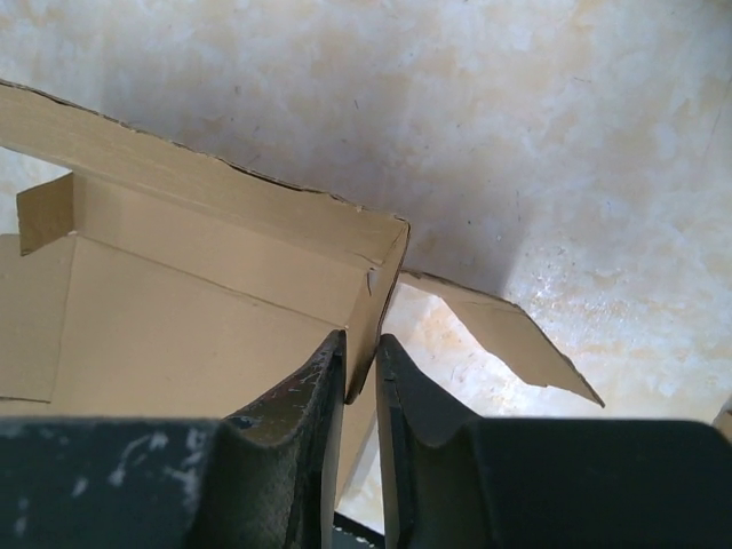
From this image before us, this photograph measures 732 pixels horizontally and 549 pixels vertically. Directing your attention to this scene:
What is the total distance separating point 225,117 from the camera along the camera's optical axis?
387 millimetres

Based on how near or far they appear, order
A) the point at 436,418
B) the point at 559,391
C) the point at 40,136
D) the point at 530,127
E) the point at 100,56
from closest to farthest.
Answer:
the point at 436,418
the point at 40,136
the point at 530,127
the point at 559,391
the point at 100,56

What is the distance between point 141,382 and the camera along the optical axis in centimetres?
40.8

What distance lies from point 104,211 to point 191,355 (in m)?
0.144

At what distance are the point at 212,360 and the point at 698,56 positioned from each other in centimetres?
44.0

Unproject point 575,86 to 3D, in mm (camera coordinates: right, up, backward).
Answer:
(154, 141, -326)

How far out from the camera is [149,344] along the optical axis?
0.402m

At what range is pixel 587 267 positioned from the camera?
0.349m

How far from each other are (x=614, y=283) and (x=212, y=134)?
35.7 cm

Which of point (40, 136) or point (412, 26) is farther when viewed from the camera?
point (412, 26)

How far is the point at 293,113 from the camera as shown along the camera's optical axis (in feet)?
1.226

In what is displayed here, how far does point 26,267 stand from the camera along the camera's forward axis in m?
0.382

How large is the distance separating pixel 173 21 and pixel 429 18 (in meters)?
0.219

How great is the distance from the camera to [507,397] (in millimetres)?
382

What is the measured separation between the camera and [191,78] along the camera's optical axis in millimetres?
386

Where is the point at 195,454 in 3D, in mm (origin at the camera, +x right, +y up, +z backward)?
(-12, -13, -32)

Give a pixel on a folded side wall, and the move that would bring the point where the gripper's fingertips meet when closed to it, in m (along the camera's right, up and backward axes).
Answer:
(172, 333), offset (-0.169, -0.029, -0.249)

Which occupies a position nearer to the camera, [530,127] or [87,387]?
[530,127]
